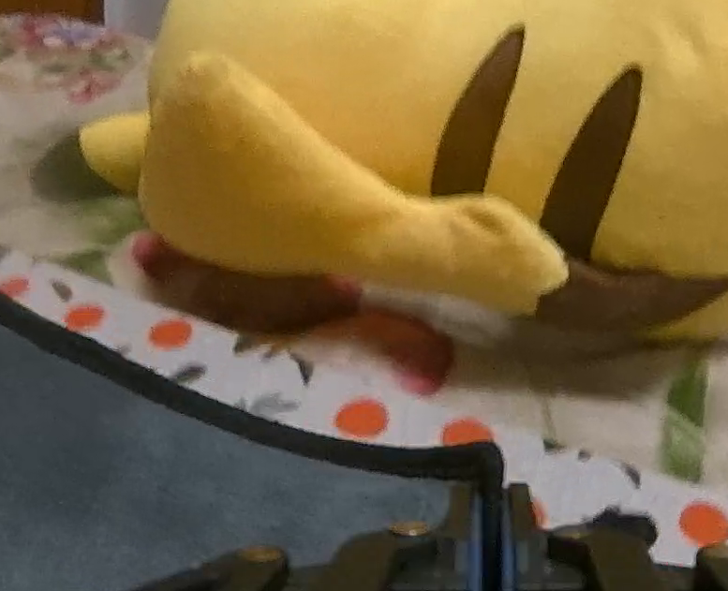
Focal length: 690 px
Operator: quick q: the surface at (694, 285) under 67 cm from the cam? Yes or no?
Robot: yes
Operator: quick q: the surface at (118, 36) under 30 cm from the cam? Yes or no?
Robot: no
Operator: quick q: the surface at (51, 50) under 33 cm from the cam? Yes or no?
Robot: no
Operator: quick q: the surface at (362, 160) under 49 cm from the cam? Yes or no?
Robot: yes
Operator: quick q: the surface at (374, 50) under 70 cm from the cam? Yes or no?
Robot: yes
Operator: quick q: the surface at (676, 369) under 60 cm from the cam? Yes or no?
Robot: yes
